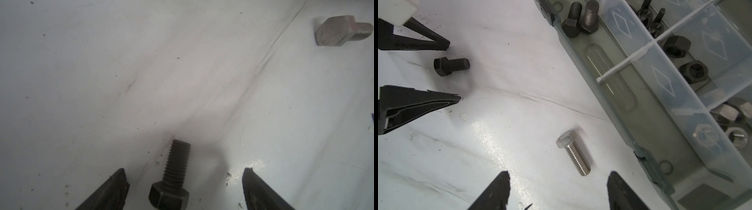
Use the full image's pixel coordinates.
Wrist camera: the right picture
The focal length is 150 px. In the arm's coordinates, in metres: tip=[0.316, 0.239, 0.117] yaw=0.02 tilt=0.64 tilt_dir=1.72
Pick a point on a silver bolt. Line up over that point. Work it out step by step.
Silver bolt: pixel (574, 154)
Going straight down, the gripper lands at: (566, 155)
Gap right in the image: about 0.009 m
Gap up in the image: about 0.002 m
Image right, in the arm's axes = (cos(yaw), sin(yaw)) = (cos(0.02), sin(0.02)) = (1.000, 0.020)
Image up, in the arm's axes = (-sin(yaw), cos(yaw)) = (-0.020, 1.000)
Move = gap right * image right + gap up * image up = 0.009 * (1.000, 0.020) + 0.002 * (-0.020, 1.000) = (0.009, 0.002) m
Target = tip + move = (0.316, 0.239) + (0.009, 0.002) = (0.325, 0.241) m
Distance to move = sqrt(0.009^2 + 0.002^2) = 0.009 m
Lined up to begin with (within 0.02 m)? 0.009 < 0.02, so yes
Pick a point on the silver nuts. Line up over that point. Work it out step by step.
Silver nuts: pixel (734, 112)
Going straight down, the gripper lands at: (566, 155)
Gap right in the image: about 0.174 m
Gap up in the image: about 0.048 m
Image right, in the arm's axes = (cos(yaw), sin(yaw)) = (cos(0.02), sin(0.02)) = (1.000, 0.020)
Image up, in the arm's axes = (-sin(yaw), cos(yaw)) = (-0.020, 1.000)
Move = gap right * image right + gap up * image up = 0.174 * (1.000, 0.020) + 0.048 * (-0.020, 1.000) = (0.173, 0.051) m
Target = tip + move = (0.316, 0.239) + (0.173, 0.051) = (0.489, 0.290) m
Distance to move = sqrt(0.173^2 + 0.051^2) = 0.180 m
Lined up to begin with (within 0.02 m)? 0.180 >= 0.02, so no
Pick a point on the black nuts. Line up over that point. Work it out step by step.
Black nuts: pixel (676, 46)
Going straight down, the gripper lands at: (566, 155)
Gap right in the image: about 0.127 m
Gap up in the image: about 0.118 m
Image right, in the arm's axes = (cos(yaw), sin(yaw)) = (cos(0.02), sin(0.02)) = (1.000, 0.020)
Image up, in the arm's axes = (-sin(yaw), cos(yaw)) = (-0.020, 1.000)
Move = gap right * image right + gap up * image up = 0.127 * (1.000, 0.020) + 0.118 * (-0.020, 1.000) = (0.125, 0.121) m
Target = tip + move = (0.316, 0.239) + (0.125, 0.121) = (0.441, 0.360) m
Distance to move = sqrt(0.125^2 + 0.121^2) = 0.174 m
Lined up to begin with (within 0.02 m)? 0.174 >= 0.02, so no
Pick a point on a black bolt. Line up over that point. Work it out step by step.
Black bolt: pixel (450, 66)
Going straight down, the gripper lands at: (566, 155)
Gap right in the image: about -0.161 m
Gap up in the image: about 0.107 m
Image right, in the arm's axes = (cos(yaw), sin(yaw)) = (cos(0.02), sin(0.02)) = (1.000, 0.020)
Image up, in the arm's axes = (-sin(yaw), cos(yaw)) = (-0.020, 1.000)
Move = gap right * image right + gap up * image up = -0.161 * (1.000, 0.020) + 0.107 * (-0.020, 1.000) = (-0.163, 0.104) m
Target = tip + move = (0.316, 0.239) + (-0.163, 0.104) = (0.153, 0.343) m
Distance to move = sqrt((-0.163)^2 + 0.104^2) = 0.193 m
Lined up to begin with (within 0.02 m)? 0.193 >= 0.02, so no
